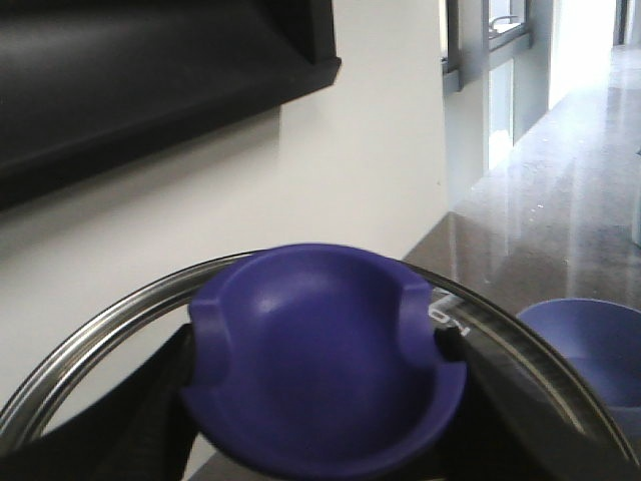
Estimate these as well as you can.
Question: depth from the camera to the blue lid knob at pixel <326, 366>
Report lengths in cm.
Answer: 10.2

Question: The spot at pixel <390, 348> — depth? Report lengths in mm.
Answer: 103

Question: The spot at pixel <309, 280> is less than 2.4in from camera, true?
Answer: No.

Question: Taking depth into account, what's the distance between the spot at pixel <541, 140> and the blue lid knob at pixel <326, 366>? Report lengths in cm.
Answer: 116.6

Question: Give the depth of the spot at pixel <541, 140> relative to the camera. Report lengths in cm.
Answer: 113.3

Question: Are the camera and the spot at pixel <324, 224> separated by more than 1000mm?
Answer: No.

